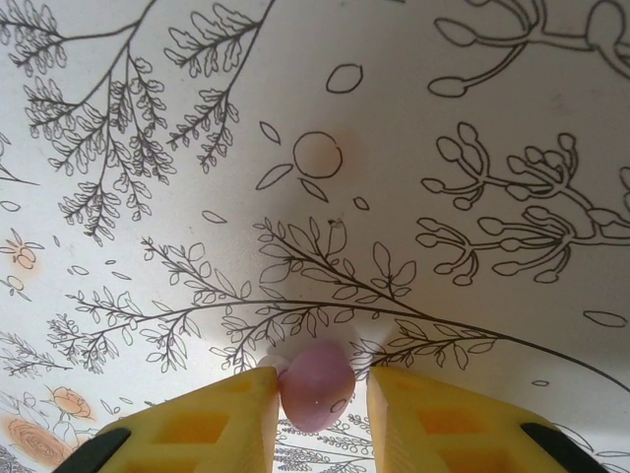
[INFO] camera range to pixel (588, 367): 2.9 inches.
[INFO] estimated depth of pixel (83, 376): 5.3 inches.
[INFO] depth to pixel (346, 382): 3.4 inches.
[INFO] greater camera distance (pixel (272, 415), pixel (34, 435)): Pixel (34, 435).
